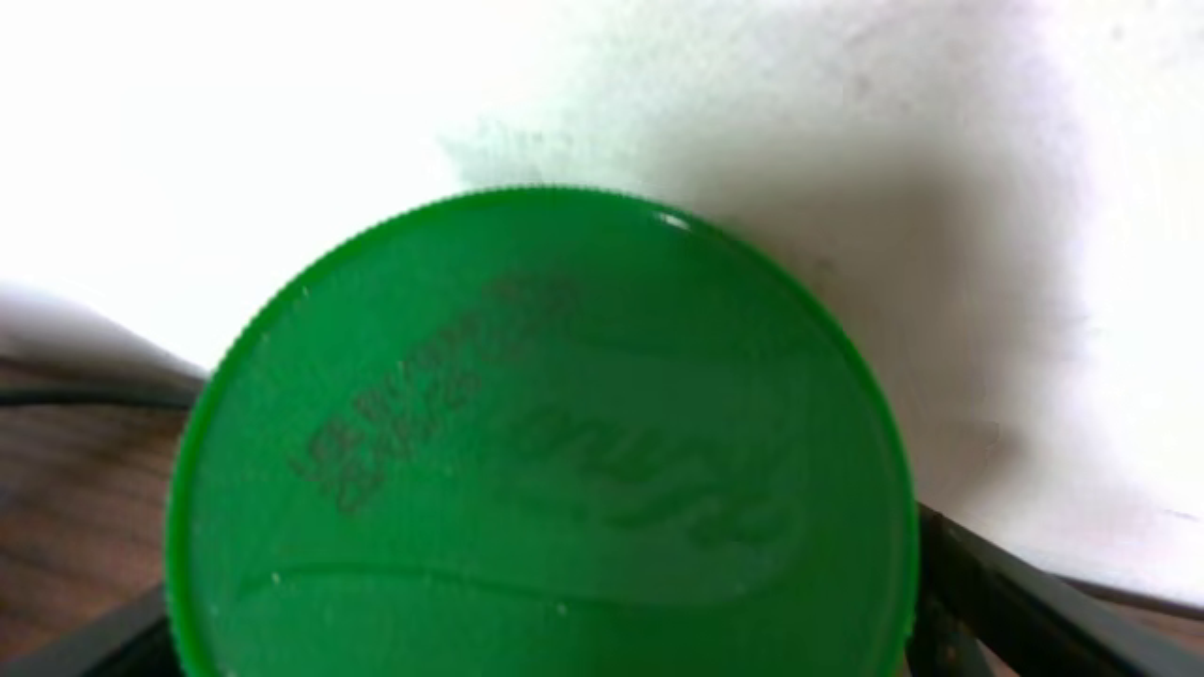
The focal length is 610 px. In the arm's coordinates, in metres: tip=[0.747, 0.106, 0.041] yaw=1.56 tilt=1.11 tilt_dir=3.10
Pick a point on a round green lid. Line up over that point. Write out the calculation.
Round green lid: pixel (546, 433)
Spot straight below the gripper: (595, 559)
Gap right in the picture ≈ -0.007 m
Gap up in the picture ≈ 0.003 m
Picture right, in the arm's axes = (cos(yaw), sin(yaw)) = (cos(1.56), sin(1.56)) = (0.011, 1.000)
Picture up, in the arm's axes = (-sin(yaw), cos(yaw)) = (-1.000, 0.011)
Move = gap right × picture right + gap up × picture up = -0.007 × (0.011, 1.000) + 0.003 × (-1.000, 0.011) = (-0.003, -0.007) m
New position = tip + move = (0.747, 0.106) + (-0.003, -0.007) = (0.744, 0.099) m
Length of the move = √((-0.003)² + (-0.007)²) = 0.008 m
Lined up before the move (within 0.02 m)? 0.008 < 0.02, so yes
